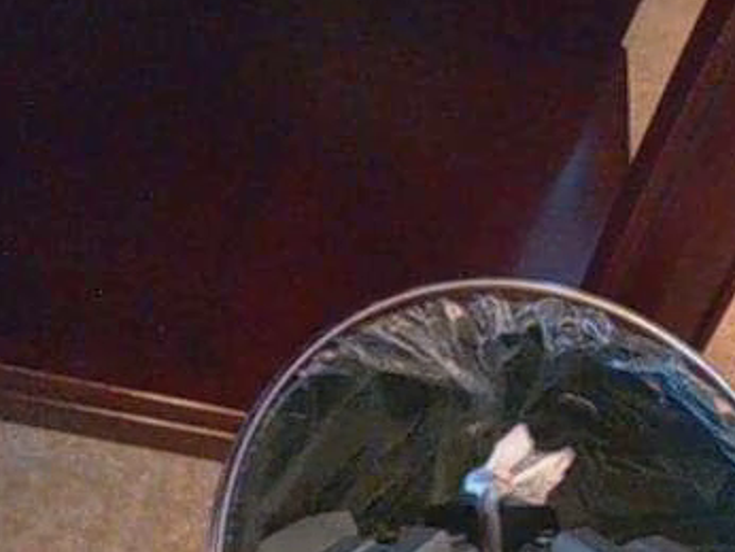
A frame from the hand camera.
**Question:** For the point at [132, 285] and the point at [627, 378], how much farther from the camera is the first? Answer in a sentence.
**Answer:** From the viewpoint, the point at [132, 285] is farther than the point at [627, 378] by approximately 21.8 centimeters.

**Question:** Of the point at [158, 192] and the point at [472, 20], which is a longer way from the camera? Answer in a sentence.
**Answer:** For the point at [158, 192] versus the point at [472, 20], the deeper object is the point at [472, 20].

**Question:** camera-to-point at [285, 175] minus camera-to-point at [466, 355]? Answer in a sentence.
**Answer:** Measured from the camera, the point at [285, 175] sits behind the point at [466, 355] by 28.2 centimeters.

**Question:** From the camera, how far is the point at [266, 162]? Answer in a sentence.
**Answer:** The point at [266, 162] appears at a camera distance of 65.1 centimeters.

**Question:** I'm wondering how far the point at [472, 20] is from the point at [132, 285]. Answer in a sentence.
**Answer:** Measured point to point, the point at [132, 285] and the point at [472, 20] are 39.6 centimeters apart.

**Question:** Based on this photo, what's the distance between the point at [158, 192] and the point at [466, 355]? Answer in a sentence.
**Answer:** Measured in 3D, the distance from the point at [158, 192] to the point at [466, 355] is 33.7 centimeters.

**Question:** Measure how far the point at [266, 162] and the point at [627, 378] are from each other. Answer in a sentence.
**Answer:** A straight line from the point at [266, 162] to the point at [627, 378] would be 37.2 centimeters long.

